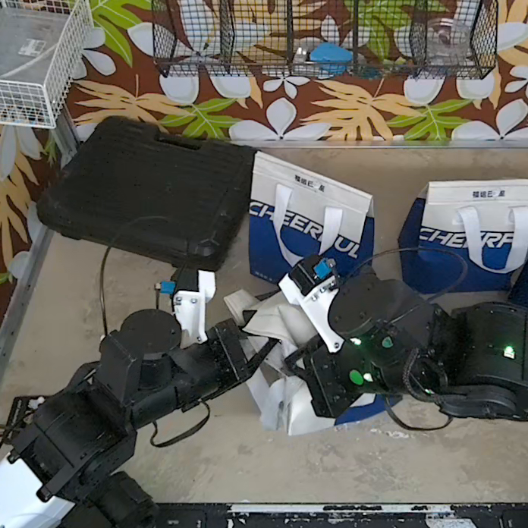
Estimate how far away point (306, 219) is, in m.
0.875
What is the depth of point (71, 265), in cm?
104.6
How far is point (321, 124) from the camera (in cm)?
123.8
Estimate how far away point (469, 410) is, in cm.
42.7
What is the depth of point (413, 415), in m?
0.868
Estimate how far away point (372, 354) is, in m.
0.442
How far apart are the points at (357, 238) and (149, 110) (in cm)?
61.3
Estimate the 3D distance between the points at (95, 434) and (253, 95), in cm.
80.9
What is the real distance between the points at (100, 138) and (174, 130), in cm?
16.2
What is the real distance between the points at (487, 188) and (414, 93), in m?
0.401
